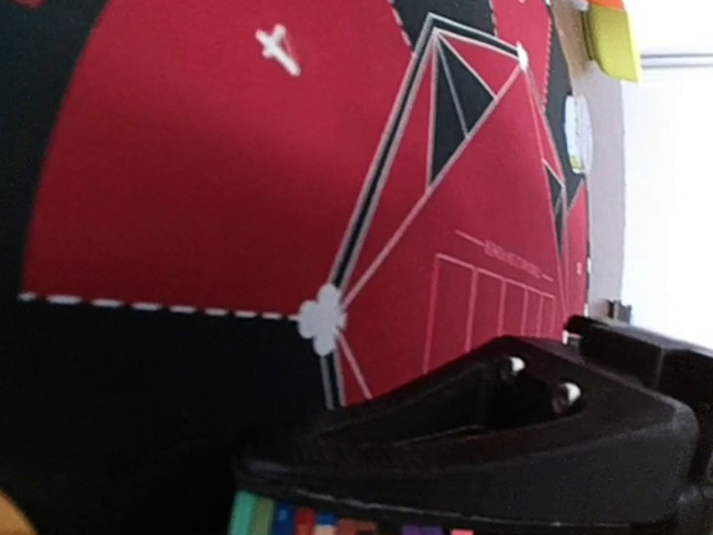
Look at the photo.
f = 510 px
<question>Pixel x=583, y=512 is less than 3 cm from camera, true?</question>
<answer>No</answer>
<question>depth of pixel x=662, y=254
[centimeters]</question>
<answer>Approximately 77.1 cm</answer>
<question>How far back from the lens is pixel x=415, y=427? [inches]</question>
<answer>Approximately 4.1 in</answer>
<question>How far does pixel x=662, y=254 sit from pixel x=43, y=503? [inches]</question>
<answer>Approximately 35.9 in</answer>
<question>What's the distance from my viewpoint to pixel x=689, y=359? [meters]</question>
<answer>Approximately 0.090 m</answer>
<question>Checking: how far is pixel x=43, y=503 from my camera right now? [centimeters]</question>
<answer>Approximately 6.2 cm</answer>
